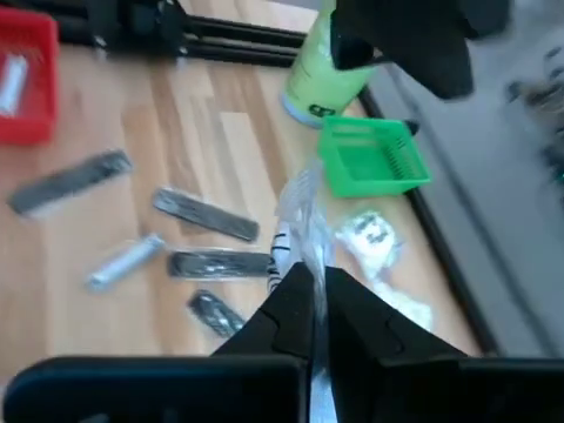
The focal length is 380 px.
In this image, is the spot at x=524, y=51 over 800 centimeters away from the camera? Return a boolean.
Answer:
False
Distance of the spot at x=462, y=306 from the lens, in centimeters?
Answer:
53.1 centimeters
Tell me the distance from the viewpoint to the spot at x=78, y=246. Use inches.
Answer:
14.8 inches
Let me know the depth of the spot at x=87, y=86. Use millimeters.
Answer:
475 millimeters
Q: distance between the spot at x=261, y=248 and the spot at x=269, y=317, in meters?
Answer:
0.386 meters
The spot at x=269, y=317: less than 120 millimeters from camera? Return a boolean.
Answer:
True
